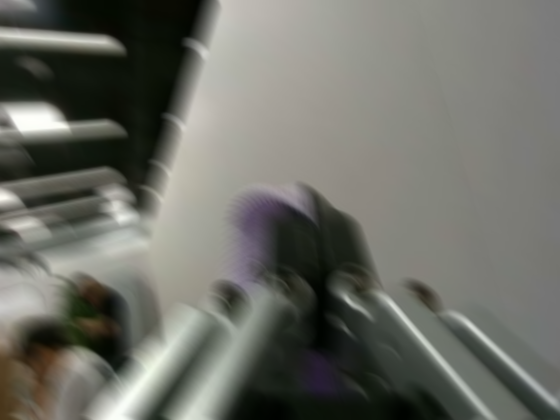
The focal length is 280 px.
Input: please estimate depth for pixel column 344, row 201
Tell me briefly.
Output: 74.9 cm, roughly.
